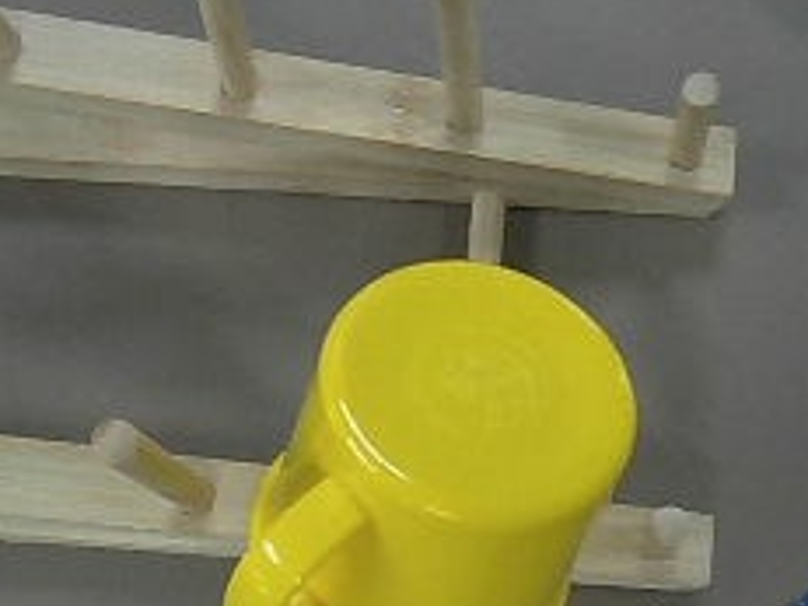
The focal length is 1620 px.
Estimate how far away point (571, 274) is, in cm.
43.4
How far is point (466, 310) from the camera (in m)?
0.333
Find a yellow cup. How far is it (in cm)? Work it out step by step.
Position in the image: (442, 481)
Edges: (299, 424), (579, 544)
Span in the image = √((579 - 299)² + (544 - 424)²) = 305 px
Actual span ≈ 6.1 cm
Distance from the camera = focal length × actual span / span in the image = 1620 × 6.1 / 305 = 32.4 cm
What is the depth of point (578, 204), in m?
0.430
